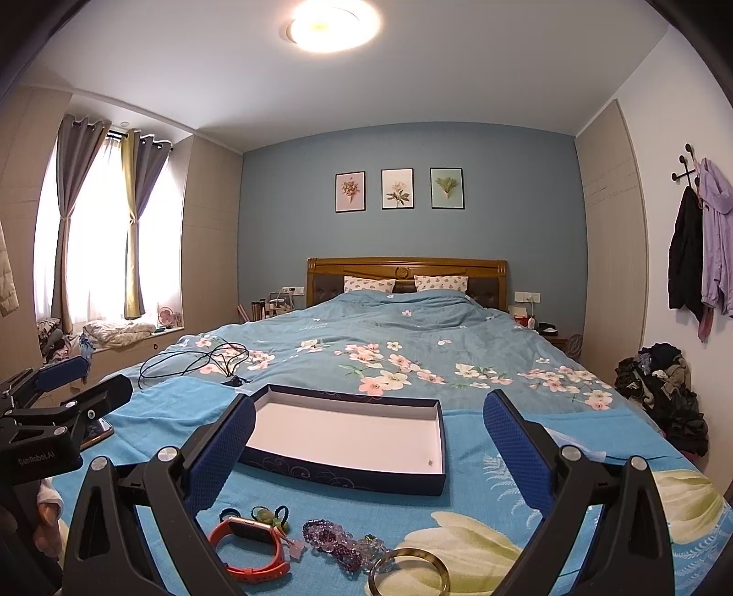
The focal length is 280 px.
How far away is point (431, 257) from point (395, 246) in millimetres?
339

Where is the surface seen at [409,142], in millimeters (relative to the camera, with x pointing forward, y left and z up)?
(2268, -386, 1647)

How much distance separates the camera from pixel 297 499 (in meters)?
0.242

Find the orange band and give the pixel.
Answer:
(250, 550)

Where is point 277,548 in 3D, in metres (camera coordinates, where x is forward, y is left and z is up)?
(0.165, 0.074, -0.190)

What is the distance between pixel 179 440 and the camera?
306mm

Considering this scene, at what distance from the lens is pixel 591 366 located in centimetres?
188.4

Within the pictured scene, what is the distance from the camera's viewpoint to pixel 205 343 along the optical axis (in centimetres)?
109.8

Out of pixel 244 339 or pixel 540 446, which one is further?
pixel 244 339

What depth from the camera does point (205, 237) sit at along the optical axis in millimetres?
2388

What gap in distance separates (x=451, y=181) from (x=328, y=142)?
1299mm

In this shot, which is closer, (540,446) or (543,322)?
(540,446)

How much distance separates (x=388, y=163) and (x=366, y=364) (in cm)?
221.8

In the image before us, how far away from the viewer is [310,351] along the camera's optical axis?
3.036ft

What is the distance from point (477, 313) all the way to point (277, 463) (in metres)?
1.805

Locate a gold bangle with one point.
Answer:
(410, 576)

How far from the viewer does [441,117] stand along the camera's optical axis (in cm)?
207.8

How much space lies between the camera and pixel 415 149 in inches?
89.19

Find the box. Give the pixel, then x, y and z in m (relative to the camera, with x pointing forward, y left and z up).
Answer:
(348,436), at (0.371, 0.027, -0.166)

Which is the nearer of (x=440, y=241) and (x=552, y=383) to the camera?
(x=552, y=383)
